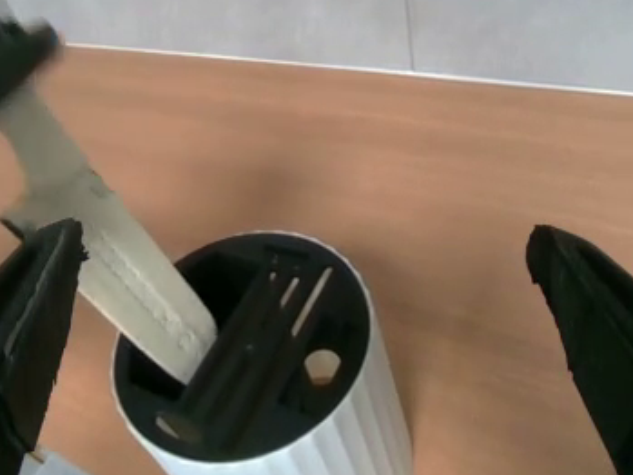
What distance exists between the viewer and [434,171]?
2.149 feet

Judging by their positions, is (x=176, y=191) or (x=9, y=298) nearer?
(x=9, y=298)

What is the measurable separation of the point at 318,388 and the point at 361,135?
0.489 meters

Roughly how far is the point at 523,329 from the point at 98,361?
15.64 inches

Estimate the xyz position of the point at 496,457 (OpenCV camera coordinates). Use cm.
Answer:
(13.1, 16.2, 44.1)

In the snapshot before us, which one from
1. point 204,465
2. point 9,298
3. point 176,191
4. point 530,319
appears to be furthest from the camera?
point 176,191

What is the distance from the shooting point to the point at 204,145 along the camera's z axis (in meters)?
0.784

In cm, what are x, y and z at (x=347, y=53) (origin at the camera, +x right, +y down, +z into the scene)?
(3.9, -24.7, 80.6)

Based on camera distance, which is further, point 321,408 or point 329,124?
point 329,124

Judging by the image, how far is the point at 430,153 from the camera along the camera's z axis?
0.677m

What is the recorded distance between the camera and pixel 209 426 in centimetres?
27.6

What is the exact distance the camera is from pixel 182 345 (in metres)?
0.307

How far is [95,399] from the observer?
54.2 centimetres

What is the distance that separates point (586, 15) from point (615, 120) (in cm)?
11.2

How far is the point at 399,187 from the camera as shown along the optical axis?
649 mm

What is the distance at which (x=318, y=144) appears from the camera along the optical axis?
73.3 centimetres

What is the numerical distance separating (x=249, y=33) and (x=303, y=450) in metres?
0.708

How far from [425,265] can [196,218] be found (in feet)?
0.902

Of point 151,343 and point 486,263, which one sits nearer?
point 151,343

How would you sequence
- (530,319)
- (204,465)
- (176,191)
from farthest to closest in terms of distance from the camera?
(176,191) > (530,319) > (204,465)

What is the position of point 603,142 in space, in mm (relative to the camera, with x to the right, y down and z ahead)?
(291, -97, 631)

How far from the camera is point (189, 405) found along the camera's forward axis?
0.943 ft

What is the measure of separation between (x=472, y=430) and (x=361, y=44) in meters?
0.522
